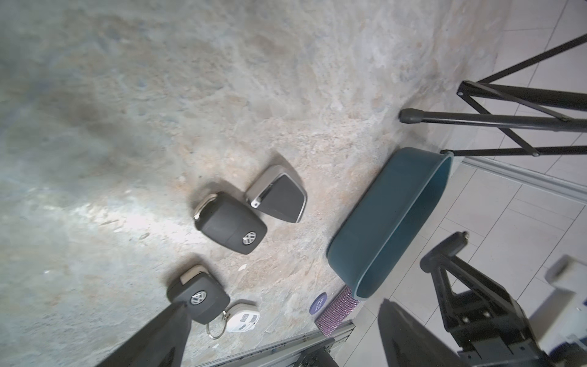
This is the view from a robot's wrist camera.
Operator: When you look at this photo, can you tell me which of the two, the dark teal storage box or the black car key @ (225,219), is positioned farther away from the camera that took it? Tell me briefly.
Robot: The dark teal storage box is further.
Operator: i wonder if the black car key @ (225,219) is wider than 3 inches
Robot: No.
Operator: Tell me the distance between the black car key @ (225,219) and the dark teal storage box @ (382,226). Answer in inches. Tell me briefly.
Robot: roughly 8.6 inches
